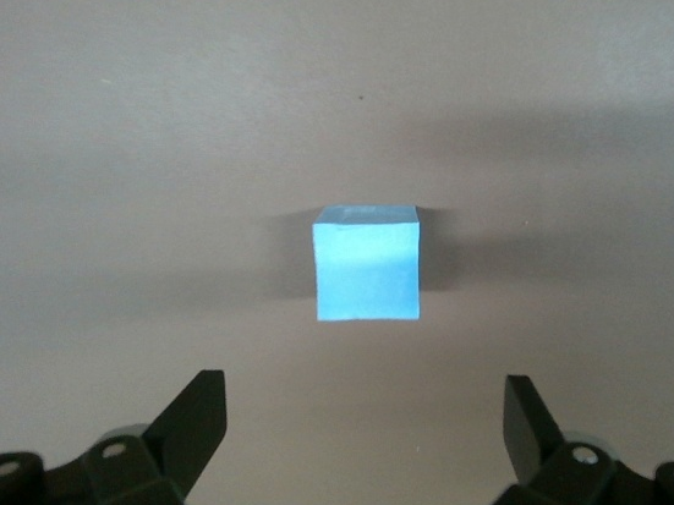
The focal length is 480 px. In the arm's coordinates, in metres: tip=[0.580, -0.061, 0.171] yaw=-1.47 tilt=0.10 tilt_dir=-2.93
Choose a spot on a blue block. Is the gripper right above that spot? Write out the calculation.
Blue block: at (366, 263)
Going straight down, the gripper lands at: (374, 297)
Gap right in the picture: about -0.004 m
Gap up in the picture: about 0.021 m
Picture right, in the arm's axes = (cos(yaw), sin(yaw)) = (cos(-1.47), sin(-1.47)) = (0.101, -0.995)
Picture up, in the arm's axes = (-sin(yaw), cos(yaw)) = (0.995, 0.101)
Move = gap right * picture right + gap up * picture up = -0.004 * (0.101, -0.995) + 0.021 * (0.995, 0.101) = (0.020, 0.006) m
Goal = tip + move = (0.580, -0.061) + (0.020, 0.006) = (0.600, -0.055) m
Distance to move = sqrt(0.020^2 + 0.006^2) = 0.021 m
Lined up (within 0.02 m)? 0.021 >= 0.02, so no
